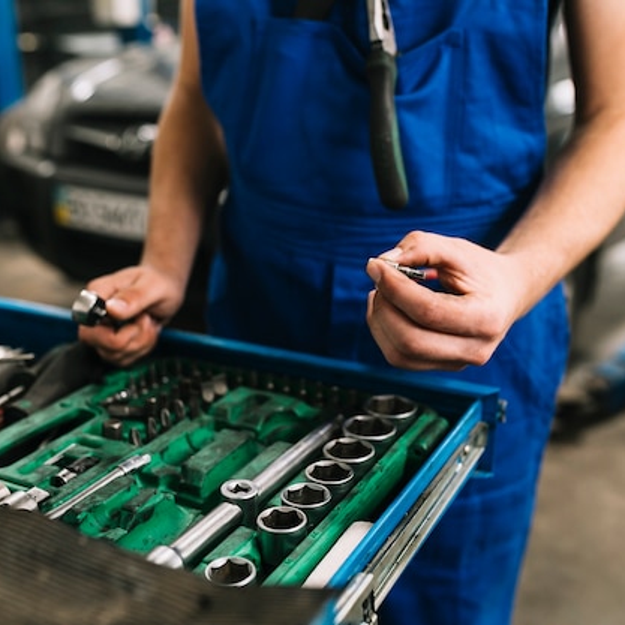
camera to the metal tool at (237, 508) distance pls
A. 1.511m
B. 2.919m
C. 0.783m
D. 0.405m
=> C. 0.783m
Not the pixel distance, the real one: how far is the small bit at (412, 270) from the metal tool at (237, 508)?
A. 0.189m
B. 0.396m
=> A. 0.189m
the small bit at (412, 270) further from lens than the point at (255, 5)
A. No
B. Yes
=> A. No
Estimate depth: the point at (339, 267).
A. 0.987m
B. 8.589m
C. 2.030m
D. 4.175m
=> A. 0.987m
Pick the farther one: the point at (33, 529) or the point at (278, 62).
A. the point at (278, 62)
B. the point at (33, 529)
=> A. the point at (278, 62)
